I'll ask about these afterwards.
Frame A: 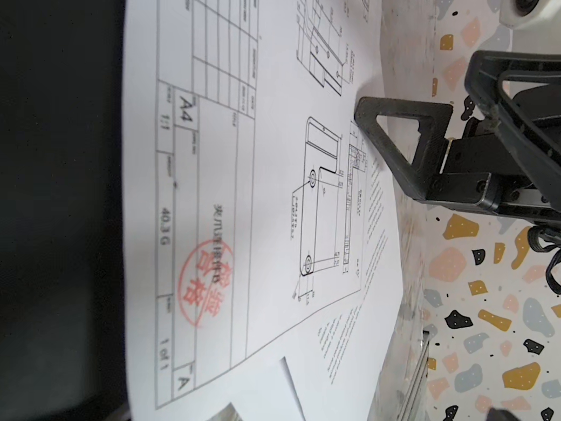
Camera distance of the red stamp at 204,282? 0.117 m
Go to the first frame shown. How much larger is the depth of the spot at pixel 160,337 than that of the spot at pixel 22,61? 0.031 m
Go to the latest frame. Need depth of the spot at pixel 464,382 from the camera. 0.587 m
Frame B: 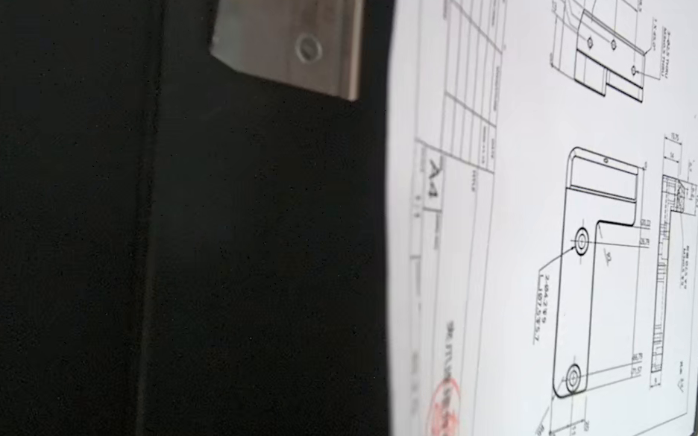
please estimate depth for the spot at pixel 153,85 0.075 m
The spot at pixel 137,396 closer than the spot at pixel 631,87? yes
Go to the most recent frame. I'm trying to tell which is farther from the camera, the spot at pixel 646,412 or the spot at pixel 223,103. the spot at pixel 646,412
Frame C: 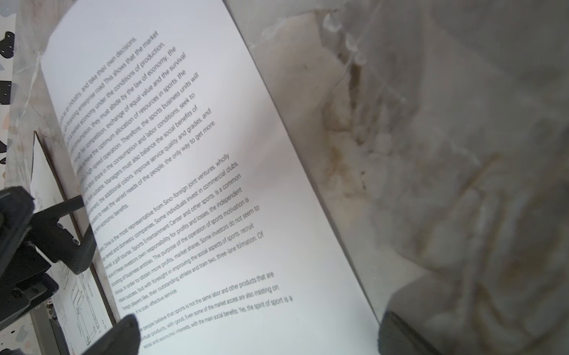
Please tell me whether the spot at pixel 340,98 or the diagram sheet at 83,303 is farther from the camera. the diagram sheet at 83,303
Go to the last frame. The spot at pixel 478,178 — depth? 0.081 m
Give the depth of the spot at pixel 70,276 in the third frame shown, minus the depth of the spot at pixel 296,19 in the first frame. 0.152 m
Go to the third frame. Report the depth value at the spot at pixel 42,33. 0.270 m
